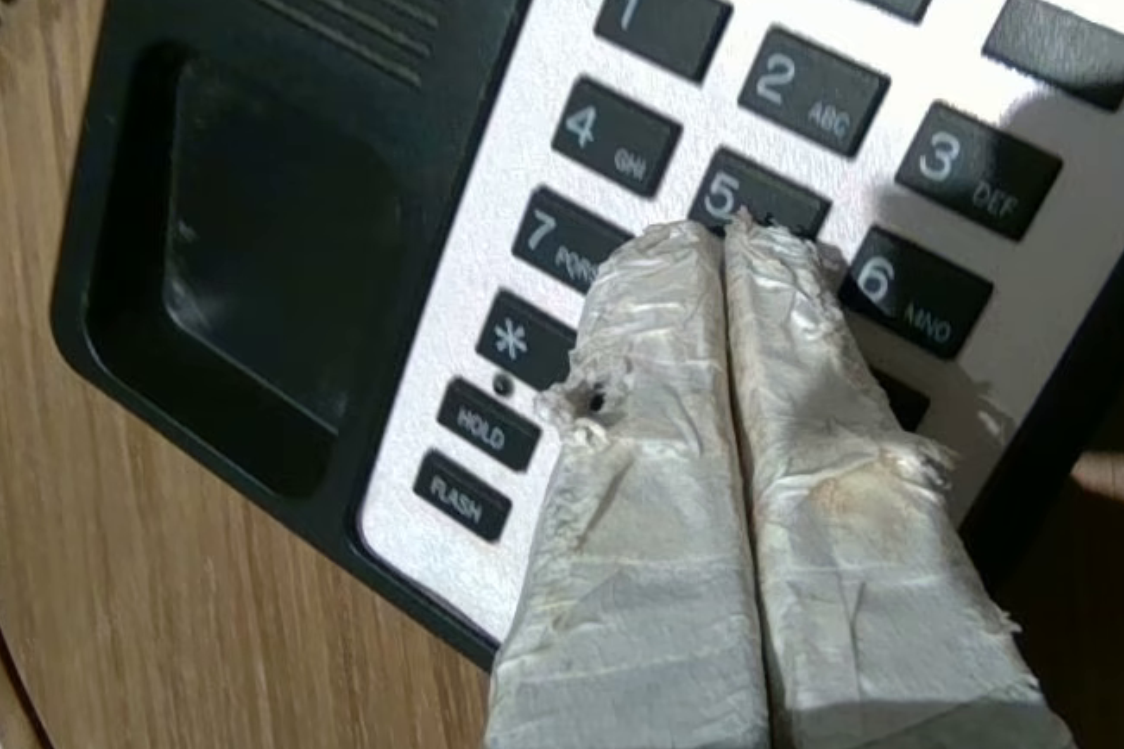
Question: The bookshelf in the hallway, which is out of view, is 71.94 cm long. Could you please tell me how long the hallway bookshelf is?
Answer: 71.94 cm

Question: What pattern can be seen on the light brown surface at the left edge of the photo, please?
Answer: Streaky wood grain

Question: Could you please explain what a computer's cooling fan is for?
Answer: It moves air through the computer to keep its parts from overheating.

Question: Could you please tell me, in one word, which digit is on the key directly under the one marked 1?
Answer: Four

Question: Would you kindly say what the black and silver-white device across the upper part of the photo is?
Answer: A push-button telephone

